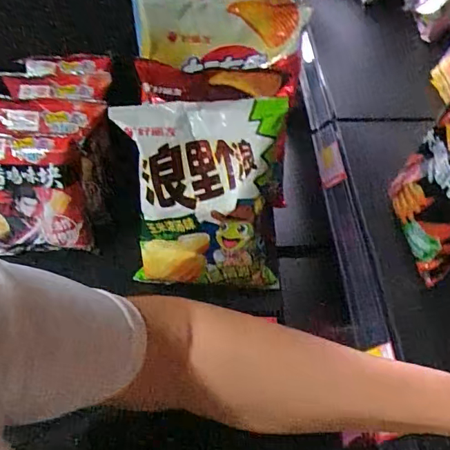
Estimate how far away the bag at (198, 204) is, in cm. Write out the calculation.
Edge pixels: (198, 102), (198, 283)
Actual span: about 19.9 cm
Span in the image = 283 - 102 = 181 px
Focal length: about 480 px
Distance = focal length * actual span / span in the image = 480 * 19.9 / 181 = 52.8 cm
